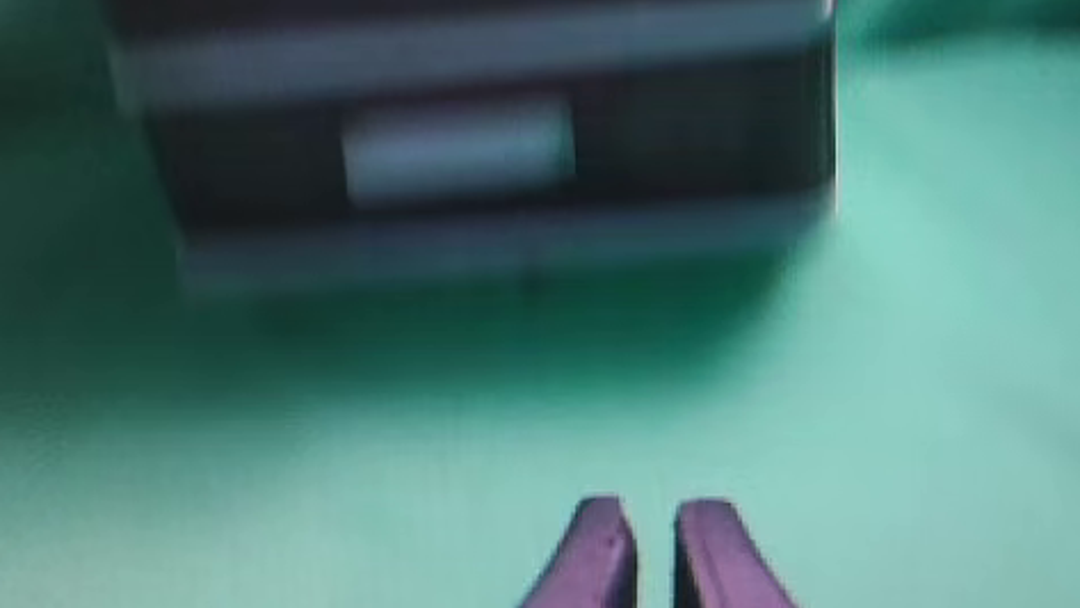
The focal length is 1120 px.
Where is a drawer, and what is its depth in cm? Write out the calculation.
Pixel: (734, 129)
Opposite edges: (167, 188), (832, 115)
Apparent size = sqrt((832 - 167)**2 + (188 - 115)**2) = 669 px
Real size ~ 31.6 cm
Distance = focal length * real size / apparent size = 1120 * 31.6 / 669 = 52.9 cm
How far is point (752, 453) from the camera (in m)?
0.39
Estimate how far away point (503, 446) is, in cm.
41.4
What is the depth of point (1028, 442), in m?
0.38
